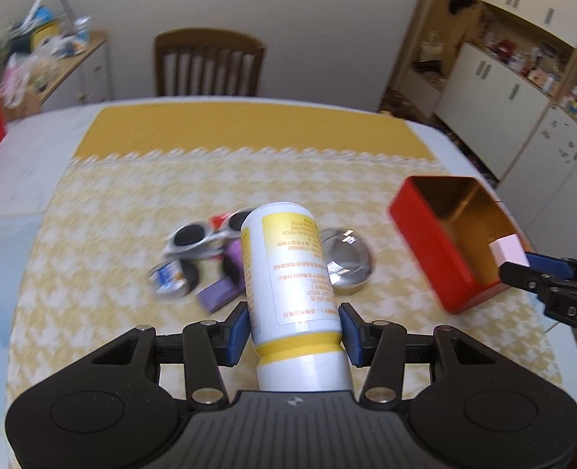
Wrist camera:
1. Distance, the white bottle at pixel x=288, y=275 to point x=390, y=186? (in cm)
Close to 36.7cm.
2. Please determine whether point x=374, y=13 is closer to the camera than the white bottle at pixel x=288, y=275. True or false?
false
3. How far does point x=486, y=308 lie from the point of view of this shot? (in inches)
Looks like 12.6in.
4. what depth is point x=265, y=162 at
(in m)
It's 0.420m away.
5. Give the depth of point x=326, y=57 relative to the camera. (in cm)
About 110.1cm.
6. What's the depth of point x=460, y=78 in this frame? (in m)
I'd estimate 1.931m.
